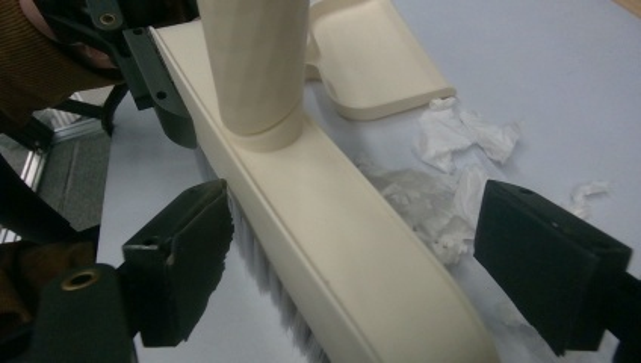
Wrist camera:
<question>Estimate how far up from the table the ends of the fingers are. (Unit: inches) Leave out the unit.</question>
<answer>4.5</answer>
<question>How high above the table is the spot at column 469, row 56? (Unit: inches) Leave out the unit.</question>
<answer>0.0</answer>
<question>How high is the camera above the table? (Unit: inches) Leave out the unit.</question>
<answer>8.4</answer>
